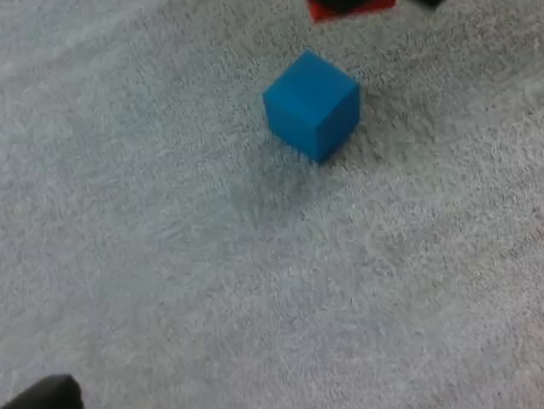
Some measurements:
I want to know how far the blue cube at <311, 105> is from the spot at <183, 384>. 14 centimeters.
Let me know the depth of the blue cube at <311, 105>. 36 centimeters.
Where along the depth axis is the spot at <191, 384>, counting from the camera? 34 centimeters.
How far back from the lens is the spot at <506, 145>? 37 centimeters.
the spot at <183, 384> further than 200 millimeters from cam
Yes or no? Yes.
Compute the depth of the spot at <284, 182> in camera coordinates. 39 centimeters.
